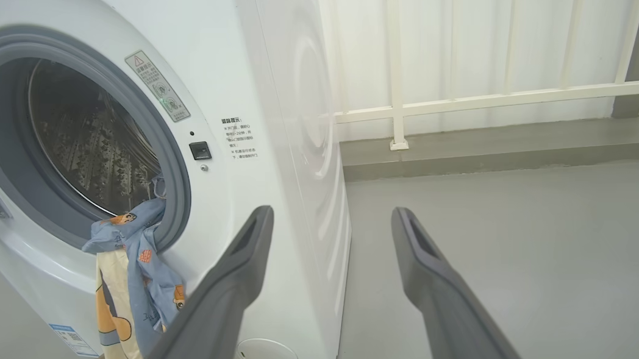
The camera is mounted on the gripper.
the point at (380, 279) depth beyond the point at (174, 36) ... 44.8 cm
the point at (610, 26) z distance from camera ... 94.9 cm
camera range to the point at (615, 156) ... 96.7 cm
real distance the point at (222, 184) to the point at (541, 185) ... 102.0 cm
